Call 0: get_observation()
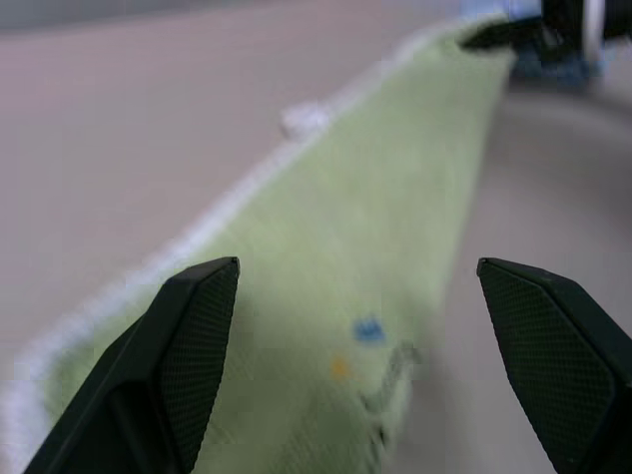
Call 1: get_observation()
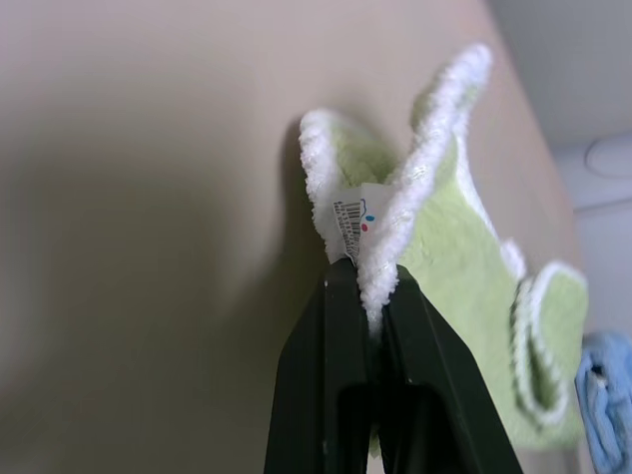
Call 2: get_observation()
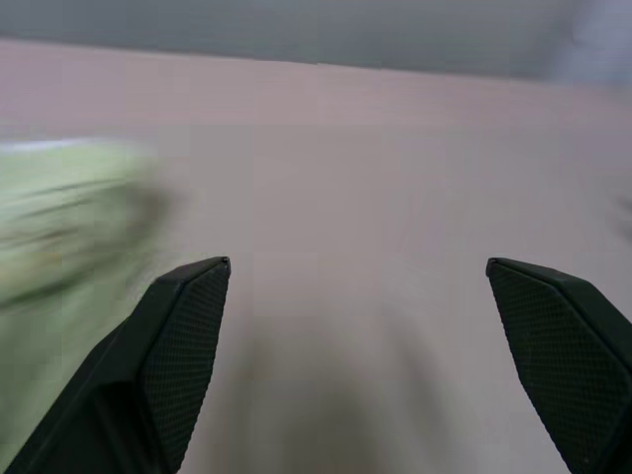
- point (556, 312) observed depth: 7 cm
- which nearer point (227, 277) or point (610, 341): point (610, 341)
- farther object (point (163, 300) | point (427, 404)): point (427, 404)
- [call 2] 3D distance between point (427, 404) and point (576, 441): 11 cm
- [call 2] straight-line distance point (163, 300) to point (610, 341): 8 cm
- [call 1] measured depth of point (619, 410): 40 cm
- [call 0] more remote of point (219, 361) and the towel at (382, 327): the towel at (382, 327)
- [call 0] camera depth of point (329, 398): 12 cm
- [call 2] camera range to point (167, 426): 7 cm
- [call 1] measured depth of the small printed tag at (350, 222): 9 cm
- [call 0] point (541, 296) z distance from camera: 8 cm
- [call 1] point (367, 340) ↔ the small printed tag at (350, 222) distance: 3 cm
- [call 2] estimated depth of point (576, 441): 7 cm
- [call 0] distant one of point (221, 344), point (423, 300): point (423, 300)
